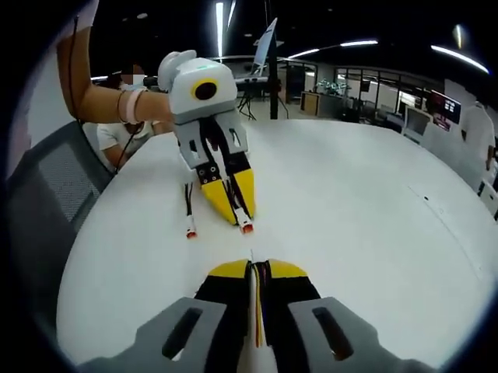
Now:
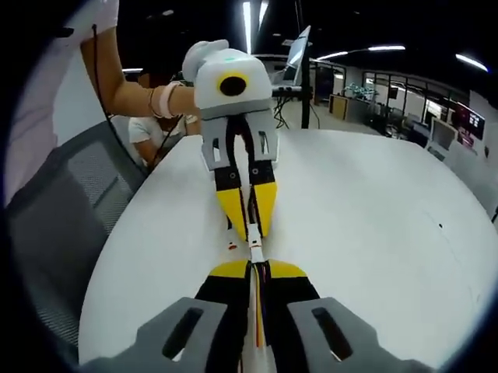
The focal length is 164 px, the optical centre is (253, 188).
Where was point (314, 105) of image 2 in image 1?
[285, 102]
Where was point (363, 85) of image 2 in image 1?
[335, 80]
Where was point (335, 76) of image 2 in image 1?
[306, 74]
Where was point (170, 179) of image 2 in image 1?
[136, 177]
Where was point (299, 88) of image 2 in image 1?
[266, 78]
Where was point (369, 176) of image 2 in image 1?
[346, 157]
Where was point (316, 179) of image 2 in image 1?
[289, 164]
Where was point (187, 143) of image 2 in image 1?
[155, 143]
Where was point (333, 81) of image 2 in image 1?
[304, 78]
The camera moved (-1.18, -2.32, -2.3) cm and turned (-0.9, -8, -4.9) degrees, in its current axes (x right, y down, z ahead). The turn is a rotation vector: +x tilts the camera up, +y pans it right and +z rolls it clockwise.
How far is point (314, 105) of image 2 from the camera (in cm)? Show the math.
Same point in image 1: (285, 102)
Lens distortion: too large to triangulate
Depth ≈ 482.2 cm
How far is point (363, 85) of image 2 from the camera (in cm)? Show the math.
Same point in image 1: (335, 80)
Lens distortion: too large to triangulate
Depth ≈ 401.9 cm
